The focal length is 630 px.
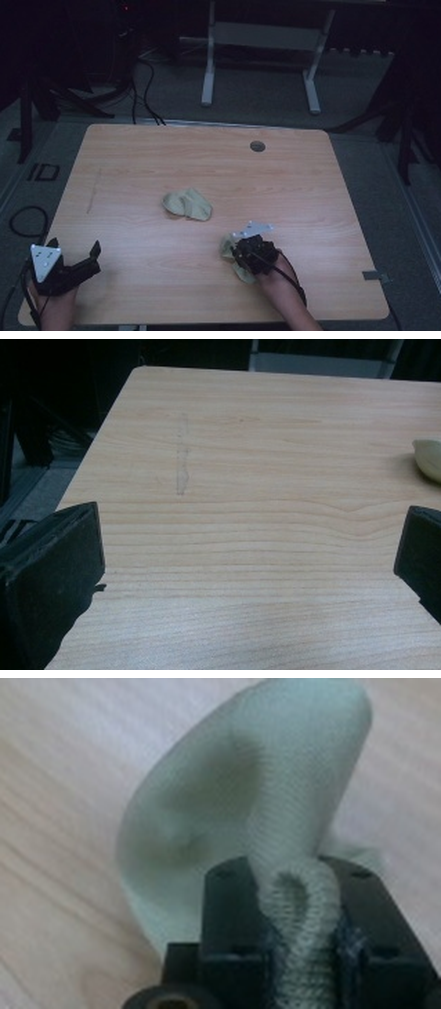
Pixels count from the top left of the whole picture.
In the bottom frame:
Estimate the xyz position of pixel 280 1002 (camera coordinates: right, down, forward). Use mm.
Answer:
(8, 21, 82)

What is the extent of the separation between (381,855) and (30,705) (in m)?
0.09

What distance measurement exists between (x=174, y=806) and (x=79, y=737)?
0.05 meters

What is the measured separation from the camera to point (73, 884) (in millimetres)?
137

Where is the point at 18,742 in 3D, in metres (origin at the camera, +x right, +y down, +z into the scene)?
(-0.048, -0.024, 0.151)

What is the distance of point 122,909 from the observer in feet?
0.43

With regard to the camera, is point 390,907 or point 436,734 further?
point 436,734

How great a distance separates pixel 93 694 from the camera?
15.7cm

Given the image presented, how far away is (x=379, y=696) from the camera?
0.16 meters

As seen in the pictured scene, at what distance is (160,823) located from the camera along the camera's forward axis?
0.11 metres

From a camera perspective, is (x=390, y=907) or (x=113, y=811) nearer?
(x=390, y=907)

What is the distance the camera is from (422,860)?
5.54 inches

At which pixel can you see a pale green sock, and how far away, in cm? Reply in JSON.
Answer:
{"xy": [292, 955], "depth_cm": 8.5}

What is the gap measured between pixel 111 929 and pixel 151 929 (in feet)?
0.06

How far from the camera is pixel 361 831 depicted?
143 mm

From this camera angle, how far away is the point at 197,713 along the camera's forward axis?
0.510 ft

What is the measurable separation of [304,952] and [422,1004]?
0.02 meters

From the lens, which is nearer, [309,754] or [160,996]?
[160,996]
